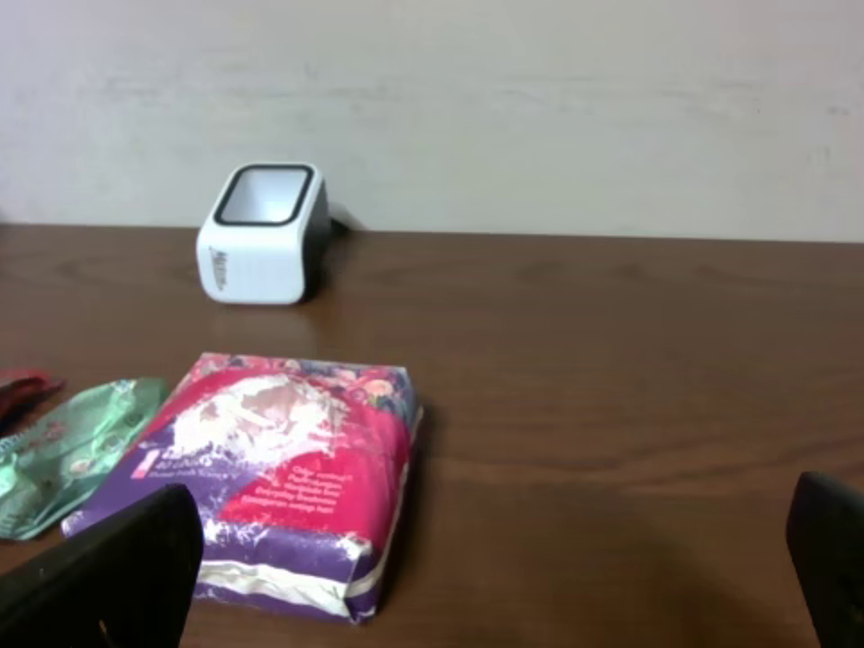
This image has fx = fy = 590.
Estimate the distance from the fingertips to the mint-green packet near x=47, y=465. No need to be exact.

Roughly 30 centimetres

